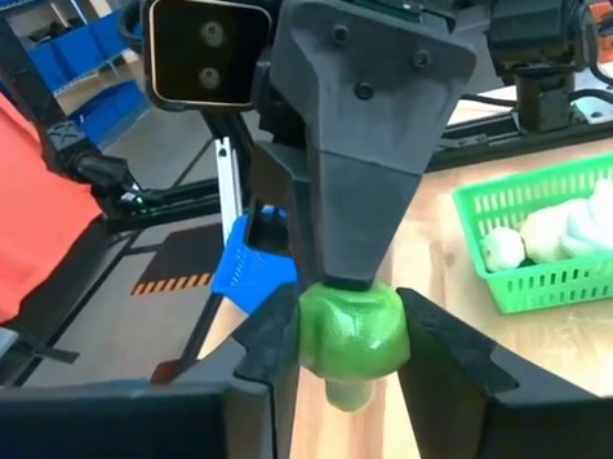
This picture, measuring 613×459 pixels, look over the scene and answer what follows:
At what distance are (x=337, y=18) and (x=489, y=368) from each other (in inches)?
3.66

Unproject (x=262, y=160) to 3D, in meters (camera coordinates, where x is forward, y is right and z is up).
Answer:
(0.163, -0.017, 0.027)

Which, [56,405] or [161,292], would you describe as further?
[161,292]

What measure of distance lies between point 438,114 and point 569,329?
0.816ft

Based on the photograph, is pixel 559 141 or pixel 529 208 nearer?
pixel 529 208

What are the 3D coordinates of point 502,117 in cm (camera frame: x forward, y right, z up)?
(49.1, 23.4, 13.3)

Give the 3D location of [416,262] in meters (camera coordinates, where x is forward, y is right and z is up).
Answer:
(0.394, 0.104, -0.031)

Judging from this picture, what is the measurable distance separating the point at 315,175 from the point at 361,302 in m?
0.036

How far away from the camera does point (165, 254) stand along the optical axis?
228.6cm

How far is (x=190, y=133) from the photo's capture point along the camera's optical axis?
329.9cm

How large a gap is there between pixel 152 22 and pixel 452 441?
155 millimetres

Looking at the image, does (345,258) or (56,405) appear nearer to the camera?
(56,405)

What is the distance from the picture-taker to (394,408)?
0.291m

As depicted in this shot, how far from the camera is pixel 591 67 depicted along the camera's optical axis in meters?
0.417

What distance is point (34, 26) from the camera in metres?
3.256

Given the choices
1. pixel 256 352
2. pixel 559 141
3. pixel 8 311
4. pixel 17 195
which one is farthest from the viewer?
pixel 17 195

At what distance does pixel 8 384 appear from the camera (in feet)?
6.120

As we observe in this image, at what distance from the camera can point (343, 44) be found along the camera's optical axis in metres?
0.113

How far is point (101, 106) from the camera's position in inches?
136.29

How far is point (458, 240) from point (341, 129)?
0.317 meters

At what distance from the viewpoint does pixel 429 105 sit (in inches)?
4.70

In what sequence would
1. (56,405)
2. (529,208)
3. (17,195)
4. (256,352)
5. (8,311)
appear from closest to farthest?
(56,405)
(256,352)
(529,208)
(8,311)
(17,195)

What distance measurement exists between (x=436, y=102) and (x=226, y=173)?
0.421m
